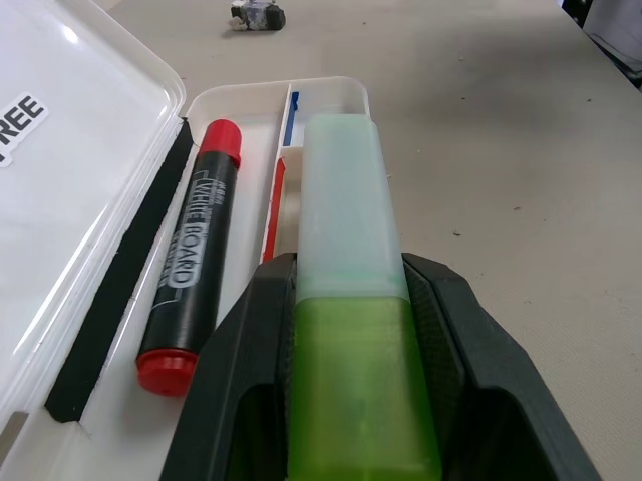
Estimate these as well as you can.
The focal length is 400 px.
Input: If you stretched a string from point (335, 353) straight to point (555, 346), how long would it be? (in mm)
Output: ~81 mm
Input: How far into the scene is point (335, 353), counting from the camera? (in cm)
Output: ~7.4 cm
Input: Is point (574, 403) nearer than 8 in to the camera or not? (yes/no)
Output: Yes
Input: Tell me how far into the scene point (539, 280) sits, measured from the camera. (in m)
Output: ~0.133 m
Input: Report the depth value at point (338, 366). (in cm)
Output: ~7.3 cm
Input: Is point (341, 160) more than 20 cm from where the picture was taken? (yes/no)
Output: No
